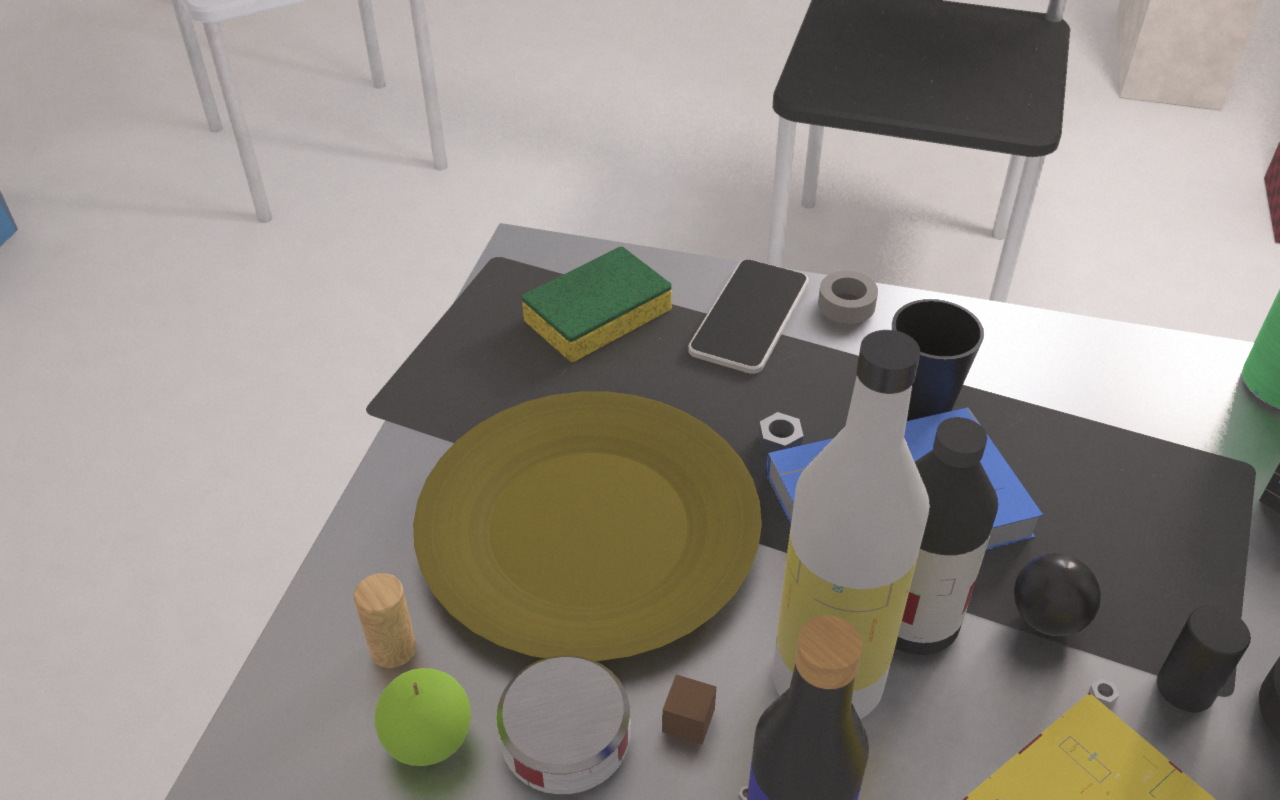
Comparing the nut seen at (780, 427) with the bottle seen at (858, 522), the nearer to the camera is the bottle.
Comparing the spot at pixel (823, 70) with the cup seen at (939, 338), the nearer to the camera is the cup seen at (939, 338).
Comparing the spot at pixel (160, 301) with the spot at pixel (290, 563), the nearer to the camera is the spot at pixel (290, 563).
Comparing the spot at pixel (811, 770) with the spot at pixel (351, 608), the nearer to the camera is the spot at pixel (811, 770).
